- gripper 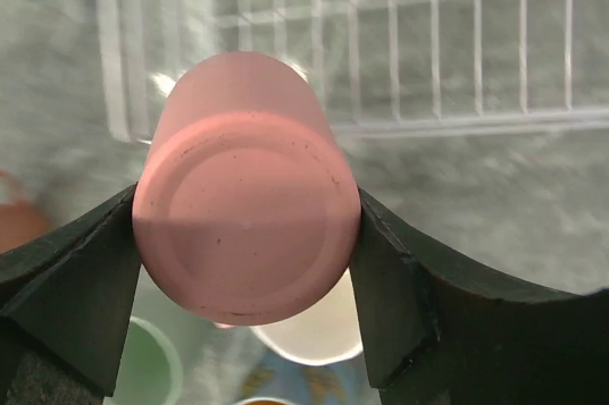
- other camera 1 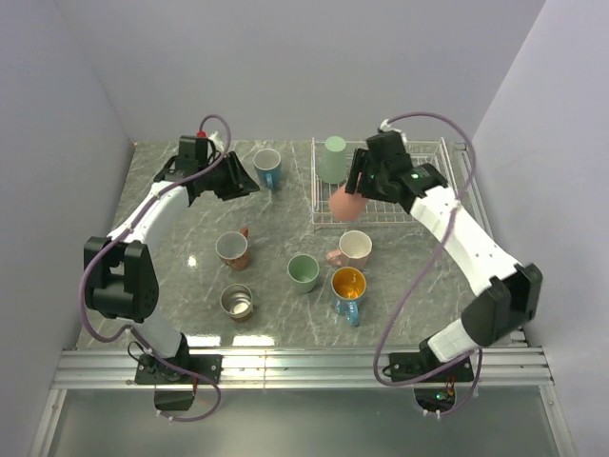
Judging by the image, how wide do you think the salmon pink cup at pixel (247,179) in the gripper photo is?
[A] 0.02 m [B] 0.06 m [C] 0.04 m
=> [B] 0.06 m
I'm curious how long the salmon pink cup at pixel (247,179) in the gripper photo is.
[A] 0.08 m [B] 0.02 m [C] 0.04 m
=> [A] 0.08 m
